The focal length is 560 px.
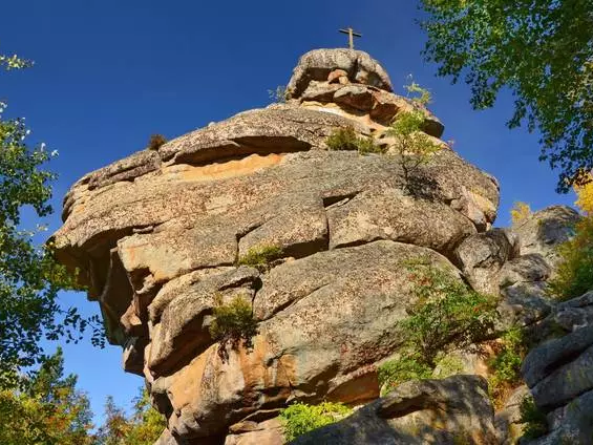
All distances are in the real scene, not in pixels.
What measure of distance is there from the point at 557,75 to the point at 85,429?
40909 millimetres

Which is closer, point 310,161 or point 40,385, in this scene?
point 40,385

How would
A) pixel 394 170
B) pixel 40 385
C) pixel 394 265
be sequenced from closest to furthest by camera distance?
pixel 40 385
pixel 394 265
pixel 394 170

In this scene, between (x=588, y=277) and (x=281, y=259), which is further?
(x=281, y=259)

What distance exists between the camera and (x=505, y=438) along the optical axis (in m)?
13.1

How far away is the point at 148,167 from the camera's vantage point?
27049 mm

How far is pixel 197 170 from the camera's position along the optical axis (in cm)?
2663

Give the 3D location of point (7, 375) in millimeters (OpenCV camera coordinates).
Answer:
(-7768, 4109, 14864)

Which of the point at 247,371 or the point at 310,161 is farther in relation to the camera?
the point at 310,161

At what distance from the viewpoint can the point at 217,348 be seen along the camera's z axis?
62.3ft

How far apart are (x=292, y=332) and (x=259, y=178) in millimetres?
8899

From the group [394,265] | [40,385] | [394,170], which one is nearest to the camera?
[40,385]

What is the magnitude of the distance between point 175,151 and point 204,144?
1.57 meters

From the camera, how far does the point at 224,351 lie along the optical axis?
61.0ft

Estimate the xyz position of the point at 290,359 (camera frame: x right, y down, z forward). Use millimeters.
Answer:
(-206, 4425, 18031)

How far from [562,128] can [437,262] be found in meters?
6.16

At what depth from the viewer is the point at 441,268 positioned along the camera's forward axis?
20186 millimetres

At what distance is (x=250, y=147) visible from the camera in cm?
2674

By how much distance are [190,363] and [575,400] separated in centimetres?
1337

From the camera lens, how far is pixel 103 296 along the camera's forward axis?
26.9 meters

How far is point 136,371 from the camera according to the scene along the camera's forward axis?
2875 centimetres

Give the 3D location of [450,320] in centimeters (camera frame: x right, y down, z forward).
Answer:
(491, 312, 1787)

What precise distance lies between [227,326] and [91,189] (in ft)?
44.3
